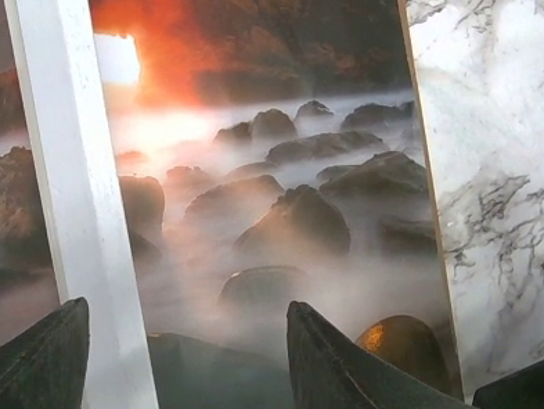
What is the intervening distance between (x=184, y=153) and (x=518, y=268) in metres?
0.203

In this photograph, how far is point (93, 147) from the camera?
214 mm

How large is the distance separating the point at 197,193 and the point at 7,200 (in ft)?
0.252

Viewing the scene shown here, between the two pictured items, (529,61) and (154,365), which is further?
(529,61)

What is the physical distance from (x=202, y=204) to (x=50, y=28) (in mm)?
93

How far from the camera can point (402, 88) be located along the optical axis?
0.286 m

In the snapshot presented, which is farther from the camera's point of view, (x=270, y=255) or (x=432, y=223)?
(x=432, y=223)

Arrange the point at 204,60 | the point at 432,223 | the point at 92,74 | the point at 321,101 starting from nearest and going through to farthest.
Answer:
the point at 92,74, the point at 204,60, the point at 321,101, the point at 432,223

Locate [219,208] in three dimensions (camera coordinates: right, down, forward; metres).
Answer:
(-0.023, 0.002, 0.236)

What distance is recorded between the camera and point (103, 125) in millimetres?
216

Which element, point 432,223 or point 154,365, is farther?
point 432,223

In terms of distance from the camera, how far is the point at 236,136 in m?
0.242

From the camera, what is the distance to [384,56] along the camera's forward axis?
282 millimetres

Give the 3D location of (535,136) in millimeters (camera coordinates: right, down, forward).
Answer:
(149, -38, 329)

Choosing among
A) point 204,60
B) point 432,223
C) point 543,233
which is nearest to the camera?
point 204,60

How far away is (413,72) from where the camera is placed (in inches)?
11.47

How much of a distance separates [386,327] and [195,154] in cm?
12.8

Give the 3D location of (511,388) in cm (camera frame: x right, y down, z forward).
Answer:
(11.9, 9.2, 27.8)

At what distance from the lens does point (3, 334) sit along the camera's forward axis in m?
0.194

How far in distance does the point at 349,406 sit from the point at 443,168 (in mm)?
235

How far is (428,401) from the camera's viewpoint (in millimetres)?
81

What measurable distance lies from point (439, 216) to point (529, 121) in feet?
0.280

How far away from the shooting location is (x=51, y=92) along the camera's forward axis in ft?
0.682
